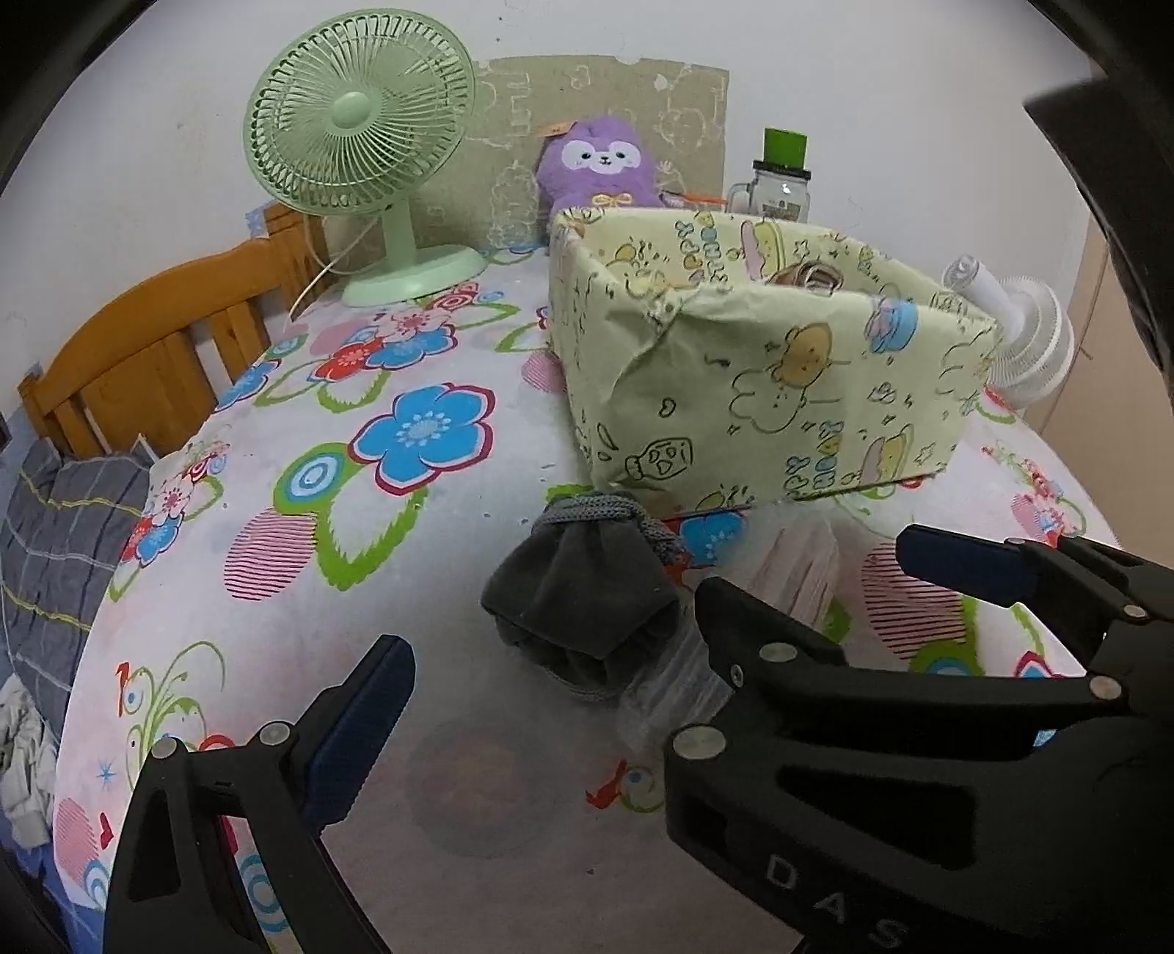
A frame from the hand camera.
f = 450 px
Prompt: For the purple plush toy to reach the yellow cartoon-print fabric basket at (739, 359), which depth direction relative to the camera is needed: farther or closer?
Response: closer

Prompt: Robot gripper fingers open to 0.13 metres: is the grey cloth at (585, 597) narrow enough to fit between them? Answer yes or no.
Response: yes

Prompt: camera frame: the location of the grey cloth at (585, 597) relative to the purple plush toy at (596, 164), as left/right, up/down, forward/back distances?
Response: left 0.007 metres, down 0.406 metres, back 0.270 metres

